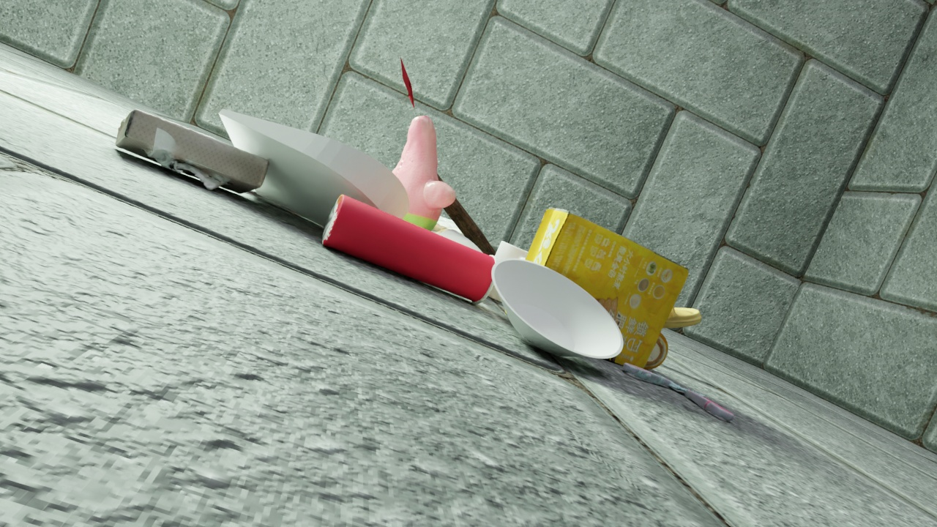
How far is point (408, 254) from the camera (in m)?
0.832
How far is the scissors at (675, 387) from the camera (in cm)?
89.7
